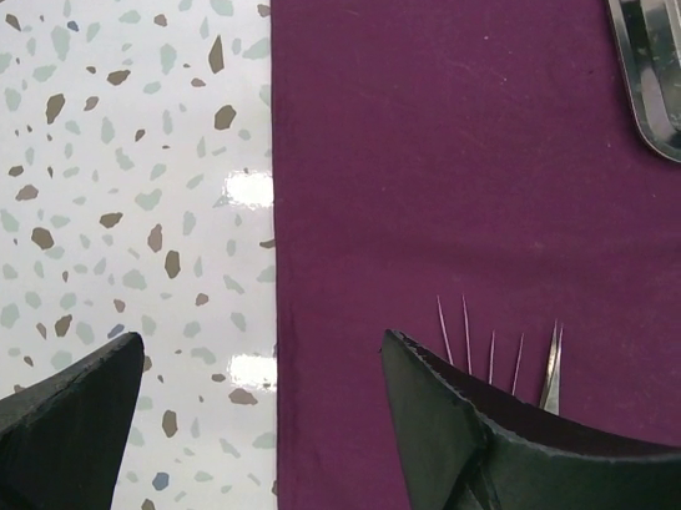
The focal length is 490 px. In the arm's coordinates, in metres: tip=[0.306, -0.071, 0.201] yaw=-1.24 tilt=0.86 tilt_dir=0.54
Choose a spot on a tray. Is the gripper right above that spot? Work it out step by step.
Tray: at (649, 66)
Spot straight below the gripper: (338, 291)
Offset right in the image ≈ 0.186 m
Offset up in the image ≈ 0.137 m
Image right, in the arm's axes = (cos(yaw), sin(yaw)) = (cos(-1.24), sin(-1.24)) = (0.325, -0.946)
Image up, in the arm's axes = (-sin(yaw), cos(yaw)) = (0.946, 0.325)
Move = offset right × image right + offset up × image up = 0.186 × (0.325, -0.946) + 0.137 × (0.946, 0.325) = (0.190, -0.131) m
New position = tip + move = (0.306, -0.071) + (0.190, -0.131) = (0.496, -0.202) m
Distance to move = √(0.190² + (-0.131)²) = 0.231 m
Lined up (within 0.02 m)? 0.231 ≥ 0.02, so no
